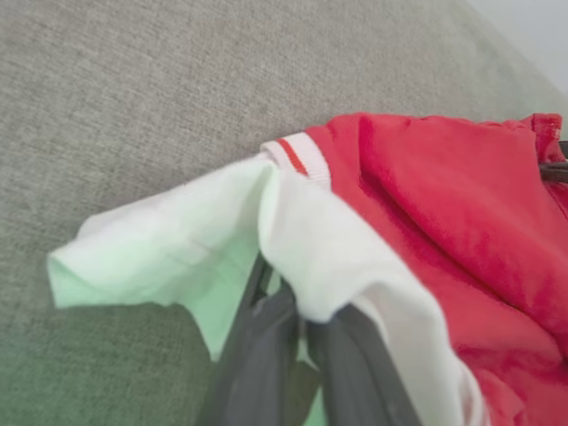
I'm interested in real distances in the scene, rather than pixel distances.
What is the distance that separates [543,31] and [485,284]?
0.612 metres

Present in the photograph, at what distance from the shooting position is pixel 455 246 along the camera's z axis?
0.618ft

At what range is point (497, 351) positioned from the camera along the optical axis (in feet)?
0.618

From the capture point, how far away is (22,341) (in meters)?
0.109

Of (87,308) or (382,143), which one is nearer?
(87,308)

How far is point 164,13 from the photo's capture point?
0.500ft

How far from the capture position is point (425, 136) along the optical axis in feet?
0.647

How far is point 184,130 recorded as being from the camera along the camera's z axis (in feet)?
0.470

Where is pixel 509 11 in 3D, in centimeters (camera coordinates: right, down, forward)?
(32.1, -28.6, 61.4)

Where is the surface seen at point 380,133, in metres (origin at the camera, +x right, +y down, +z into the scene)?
(0.038, -0.031, 0.177)

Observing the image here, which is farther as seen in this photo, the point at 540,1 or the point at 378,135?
the point at 540,1

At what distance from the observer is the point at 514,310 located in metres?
0.206

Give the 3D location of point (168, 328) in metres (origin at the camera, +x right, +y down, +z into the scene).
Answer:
(-0.031, 0.031, 0.128)

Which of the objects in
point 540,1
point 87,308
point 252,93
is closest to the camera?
point 87,308

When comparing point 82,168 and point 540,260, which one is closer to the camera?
point 82,168

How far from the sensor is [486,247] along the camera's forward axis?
19.3 cm

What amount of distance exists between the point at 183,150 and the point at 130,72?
2.9 centimetres

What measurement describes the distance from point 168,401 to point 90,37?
105 mm

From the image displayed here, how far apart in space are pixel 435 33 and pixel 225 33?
6.43 inches

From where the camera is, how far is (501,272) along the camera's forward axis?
0.198 m

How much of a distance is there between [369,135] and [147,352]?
0.108 m

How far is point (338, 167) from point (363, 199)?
0.016m

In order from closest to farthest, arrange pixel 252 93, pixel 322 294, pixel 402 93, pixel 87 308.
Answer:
pixel 322 294 < pixel 87 308 < pixel 252 93 < pixel 402 93
